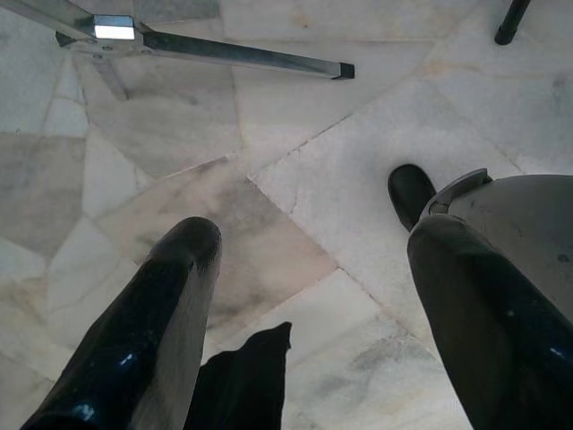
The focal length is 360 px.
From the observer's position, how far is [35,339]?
2.747ft

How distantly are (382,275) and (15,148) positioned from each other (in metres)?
0.780

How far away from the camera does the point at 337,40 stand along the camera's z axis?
1.911 feet

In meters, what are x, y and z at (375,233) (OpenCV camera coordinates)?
(0.150, 0.028, 0.625)

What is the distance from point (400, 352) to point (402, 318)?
0.068 metres

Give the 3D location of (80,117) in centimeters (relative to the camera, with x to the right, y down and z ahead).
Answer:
(-40.4, -19.2, 69.0)

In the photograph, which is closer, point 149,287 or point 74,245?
point 149,287

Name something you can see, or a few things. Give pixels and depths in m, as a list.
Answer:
- marble floor [295, 170]: 0.631 m

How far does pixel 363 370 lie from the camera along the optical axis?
26.70 inches

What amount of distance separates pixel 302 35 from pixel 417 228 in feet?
1.881

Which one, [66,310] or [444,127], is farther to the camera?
[66,310]

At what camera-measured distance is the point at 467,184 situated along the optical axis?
29.2 centimetres

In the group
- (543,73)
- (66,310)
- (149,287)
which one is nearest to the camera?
(149,287)

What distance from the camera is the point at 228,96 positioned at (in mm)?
626

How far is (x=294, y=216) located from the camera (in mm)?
646

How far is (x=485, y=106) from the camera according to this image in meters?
0.565

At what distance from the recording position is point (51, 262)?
776 mm

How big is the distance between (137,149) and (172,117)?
0.310 ft
